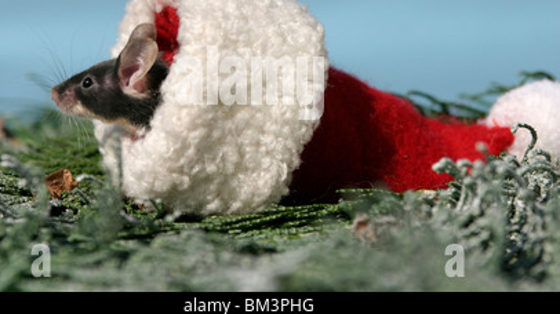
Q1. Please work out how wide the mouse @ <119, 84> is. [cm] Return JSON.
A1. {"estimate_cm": 2.6}

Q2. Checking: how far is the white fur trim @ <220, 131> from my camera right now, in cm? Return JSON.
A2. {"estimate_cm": 23.0}

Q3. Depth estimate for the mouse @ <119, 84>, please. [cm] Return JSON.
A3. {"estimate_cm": 24.6}

